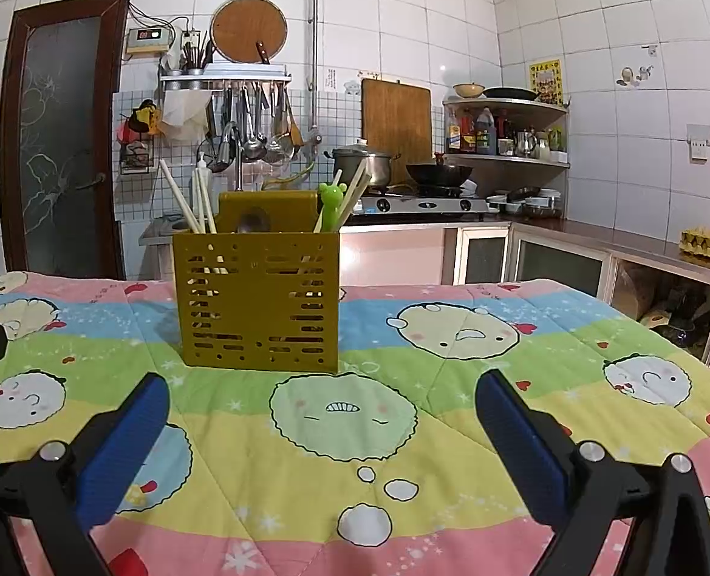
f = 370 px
(1) What's the z-distance of the surface at (502,343) from the camera? Reply in plain English.
Solution: I'd estimate 38 cm.
(2) For this image, is the camera closer to the surface at (371,280) or not, when compared with the surface at (324,427)? Reply YES or NO.
Solution: NO
(3) how far away is the surface at (122,475) from the camera in this shot
Reply in plain English.
Solution: 7 cm or so.
(4) What is the Euclidean distance between the surface at (371,280) and the surface at (52,251)? Reply in plain English.
Solution: Somewhere around 147 cm.
(5) Report the depth value at the surface at (52,251). Reply in plain English.
Solution: Close to 132 cm.
